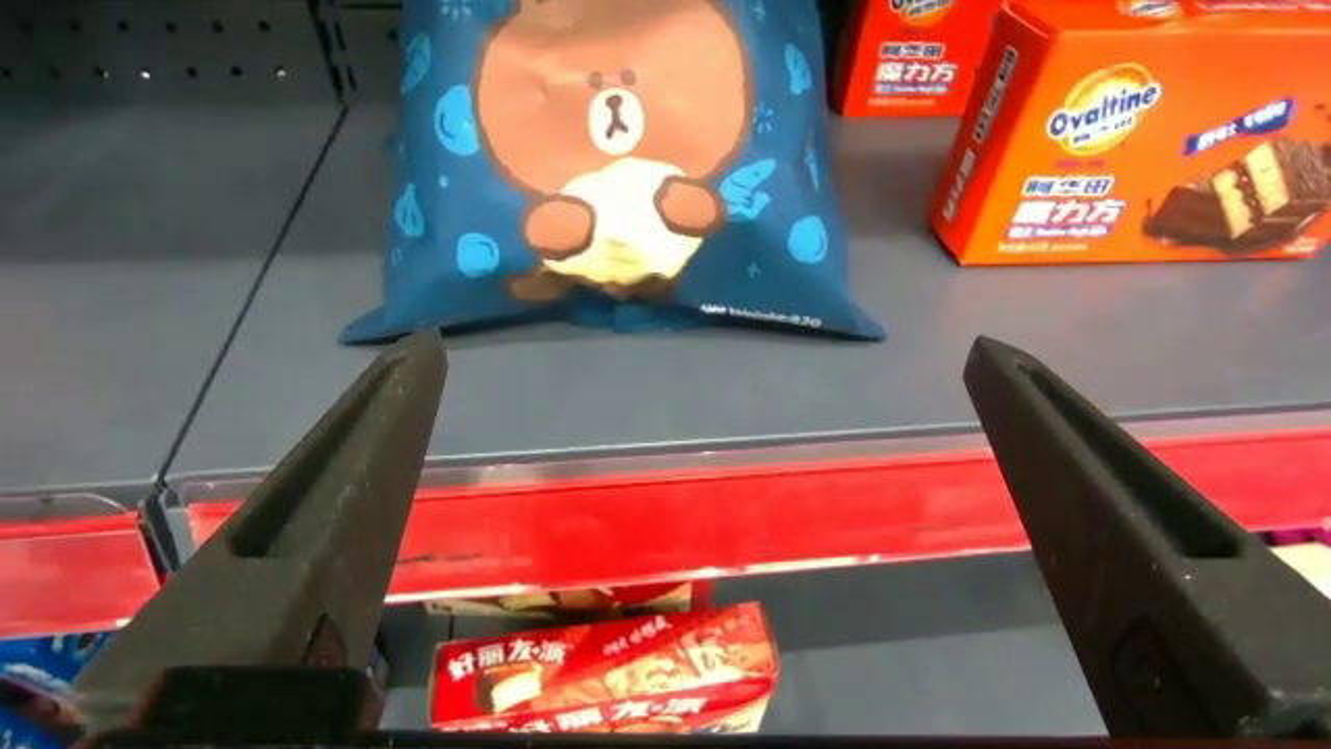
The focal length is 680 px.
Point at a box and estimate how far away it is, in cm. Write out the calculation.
Position in the image: (662, 673)
Opposite edges: (433, 667), (776, 667)
Apparent size = 776 − 433 = 343 px
Real size ≈ 25.2 cm
Distance = focal length × real size / apparent size = 680 × 25.2 / 343 = 50.0 cm
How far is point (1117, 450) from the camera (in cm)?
9.1
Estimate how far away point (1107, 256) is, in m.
0.302
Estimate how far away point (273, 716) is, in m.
0.057
